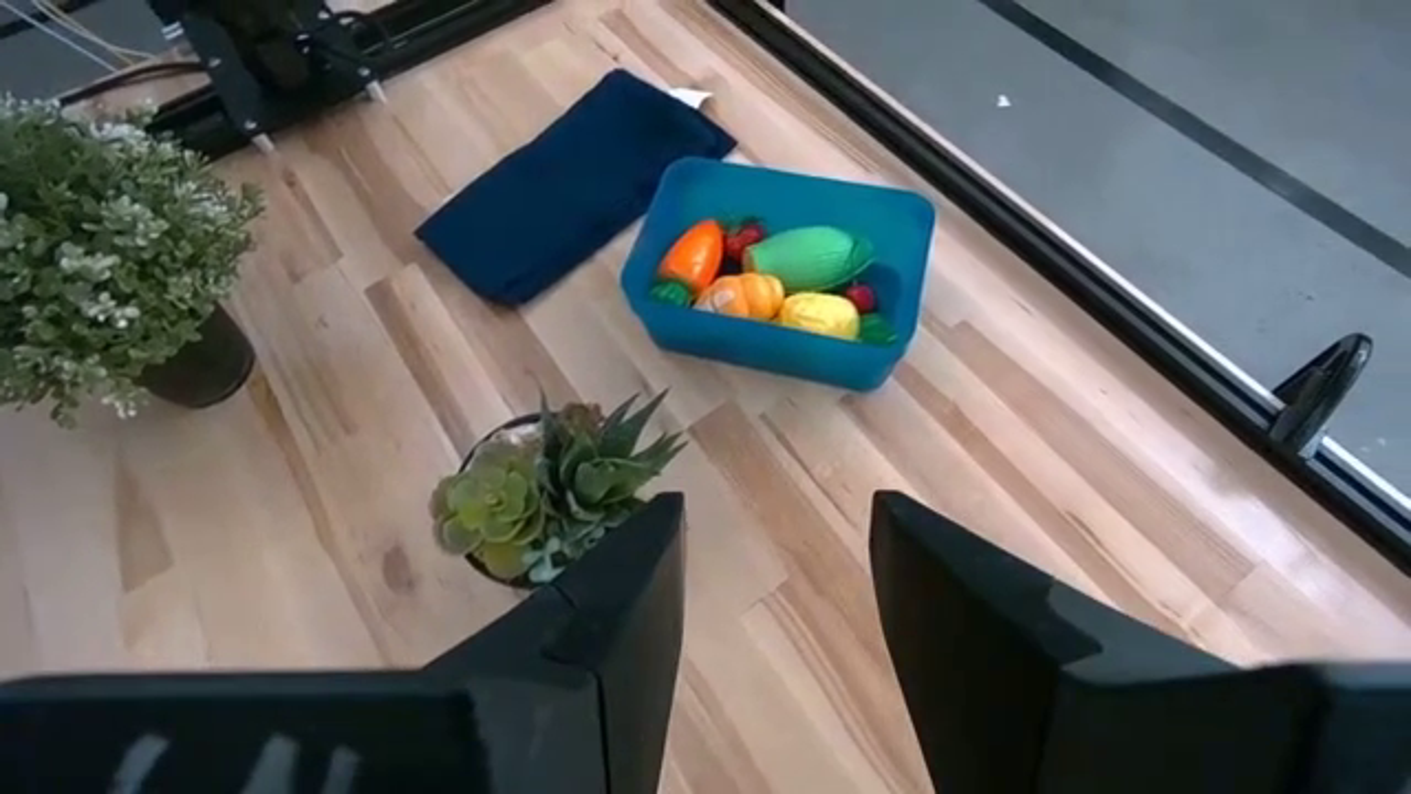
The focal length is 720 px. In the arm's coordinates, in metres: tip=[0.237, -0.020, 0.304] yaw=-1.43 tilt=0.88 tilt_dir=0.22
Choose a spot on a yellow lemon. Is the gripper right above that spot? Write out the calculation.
Yellow lemon: at (821, 316)
Spot straight below the gripper: (797, 724)
Offset right in the image ≈ 0.027 m
Offset up in the image ≈ 0.232 m
Image right, in the arm's axes = (cos(yaw), sin(yaw)) = (cos(-1.43), sin(-1.43)) = (0.140, -0.990)
Image up, in the arm's axes = (-sin(yaw), cos(yaw)) = (0.990, 0.140)
Move = offset right · image right + offset up · image up = 0.027 · (0.140, -0.990) + 0.232 · (0.990, 0.140) = (0.233, 0.006) m
Target = tip + move = (0.237, -0.020) + (0.233, 0.006) = (0.470, -0.014) m
Length of the move = √(0.233² + 0.006²) = 0.233 m
Lined up (within 0.02 m)? 0.233 ≥ 0.02, so no
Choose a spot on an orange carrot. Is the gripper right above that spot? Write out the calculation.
Orange carrot: at (688, 252)
Spot straight below the gripper: (797, 724)
Offset right in the image ≈ -0.060 m
Offset up in the image ≈ 0.298 m
Image right, in the arm's axes = (cos(yaw), sin(yaw)) = (cos(-1.43), sin(-1.43)) = (0.140, -0.990)
Image up, in the arm's axes = (-sin(yaw), cos(yaw)) = (0.990, 0.140)
Move = offset right · image right + offset up · image up = -0.060 · (0.140, -0.990) + 0.298 · (0.990, 0.140) = (0.287, 0.101) m
Target = tip + move = (0.237, -0.020) + (0.287, 0.101) = (0.524, 0.081) m
Length of the move = √(0.287² + 0.101²) = 0.304 m
Lined up (within 0.02 m)? 0.304 ≥ 0.02, so no
